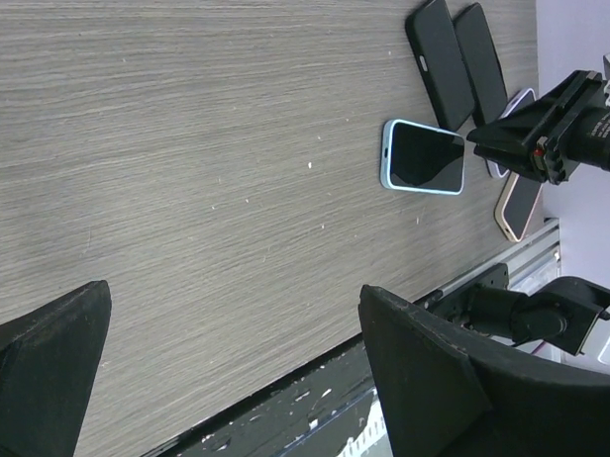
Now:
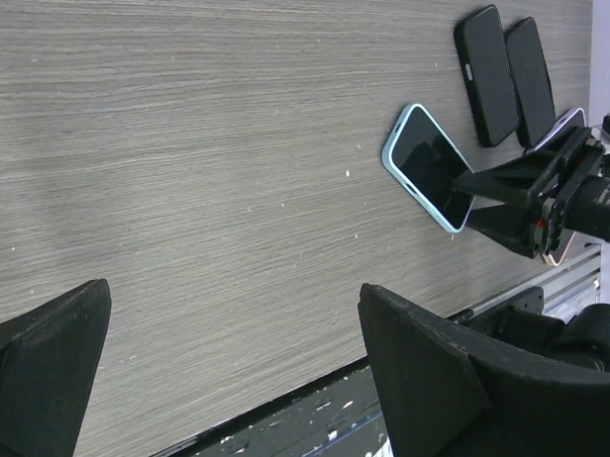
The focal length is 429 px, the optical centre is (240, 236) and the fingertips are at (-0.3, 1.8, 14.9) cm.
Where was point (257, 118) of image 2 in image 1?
[215, 116]
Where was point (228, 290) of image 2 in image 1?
[198, 289]
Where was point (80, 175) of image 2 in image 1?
[37, 184]
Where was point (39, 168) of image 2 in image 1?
out of view
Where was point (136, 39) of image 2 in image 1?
[84, 42]
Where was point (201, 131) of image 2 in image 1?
[159, 131]
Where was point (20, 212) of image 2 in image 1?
out of view
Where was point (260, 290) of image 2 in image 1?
[231, 286]
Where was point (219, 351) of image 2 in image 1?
[193, 351]
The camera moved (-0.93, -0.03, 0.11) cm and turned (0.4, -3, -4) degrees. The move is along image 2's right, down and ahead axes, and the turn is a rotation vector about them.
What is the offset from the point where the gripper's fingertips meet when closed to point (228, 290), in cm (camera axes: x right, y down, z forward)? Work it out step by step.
In image 1: (198, 289)
Lens distortion: small
Without the rotation = (198, 289) rotated by (-0.4, 3, 4) degrees = (217, 290)
Disparity in x = 217 - 228 = -11 px
Pixels from centre = 217 - 240 = -23 px
Depth = (focal length * move right - pixels from centre * move ahead) / disparity = (429 * (-0.93) - (-23) * 0.11) / (-11) = (-398.97 - (-2.53)) / (-11) = -396.44 / (-11) = 36.0 cm
Right of the camera = (x - centre x) * depth / focal length = (228 - 240) * 36.0 / 429 = -1.0 cm
Down from the camera = (y - centre y) * depth / focal length = (290 - 236) * 36.0 / 429 = 4.5 cm
From the fingertips = (right, down, depth) - fingertips = (-1.0, 4.5, 36.0) - (-0.3, 1.8, 14.9) = (-0.7, 2.7, 21.1) cm
Between the fingers? no
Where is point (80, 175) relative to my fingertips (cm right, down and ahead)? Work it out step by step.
In image 1: (37, 184)
Lens distortion: small, but there's too little parallax to triangulate reliably
Estimated depth: about 28.3 cm
Right of the camera = (x - centre x) * depth / focal length = (80 - 240) * 28.3 / 429 = -10.6 cm
Down from the camera = (y - centre y) * depth / focal length = (175 - 236) * 28.3 / 429 = -4.0 cm
From the fingertips = (right, down, depth) - fingertips = (-10.6, -4.0, 28.3) - (-0.3, 1.8, 14.9) = (-10.3, -5.8, 13.4) cm
Between the fingers? no
